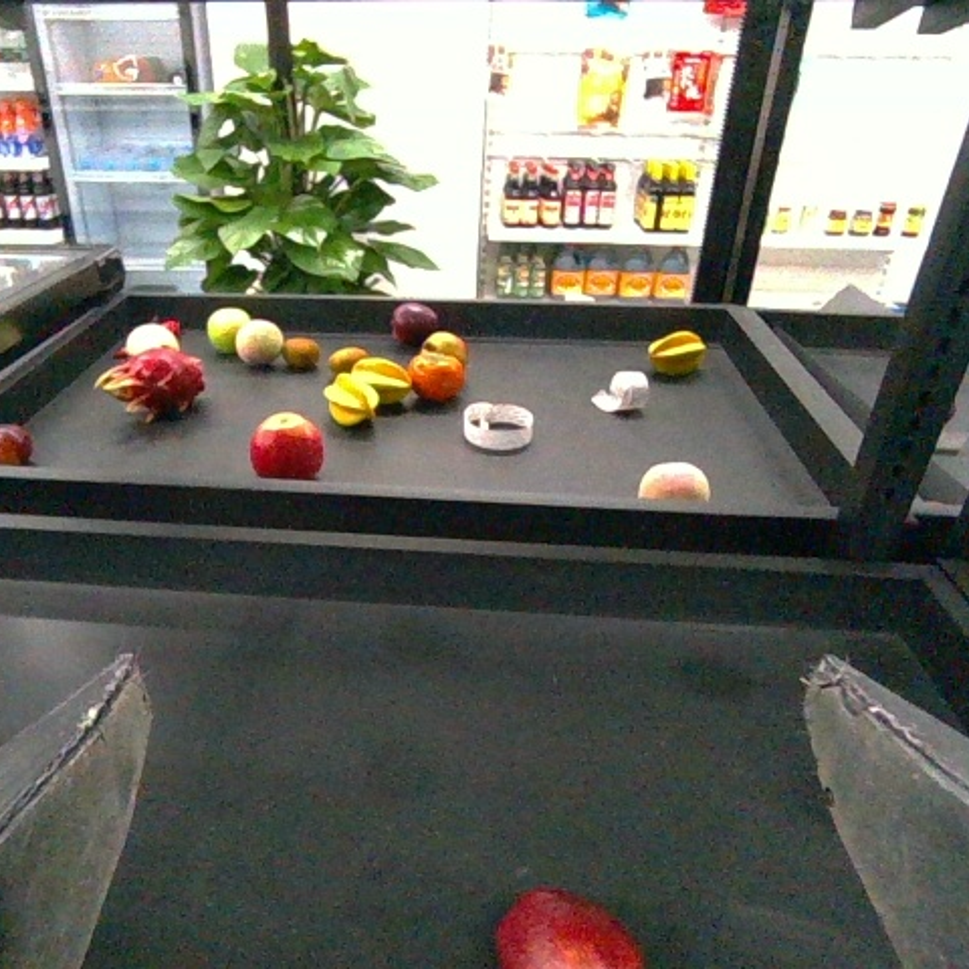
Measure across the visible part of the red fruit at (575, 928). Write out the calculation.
True size ~ 8.0 cm
Edge pixels: (497, 928), (626, 928)
Size in pixels = 626 - 497 = 129 px
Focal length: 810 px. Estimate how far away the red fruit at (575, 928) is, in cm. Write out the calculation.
Depth = focal length * true size / size in pixels = 810 * 8.0 / 129 = 50.2 cm
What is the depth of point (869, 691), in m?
0.089
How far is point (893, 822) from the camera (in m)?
0.085
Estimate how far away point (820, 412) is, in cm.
108.8
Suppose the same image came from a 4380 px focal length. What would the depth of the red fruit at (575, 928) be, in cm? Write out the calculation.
Depth = focal length * true size / size in pixels = 4380 * 8.0 / 129 = 271.6 cm
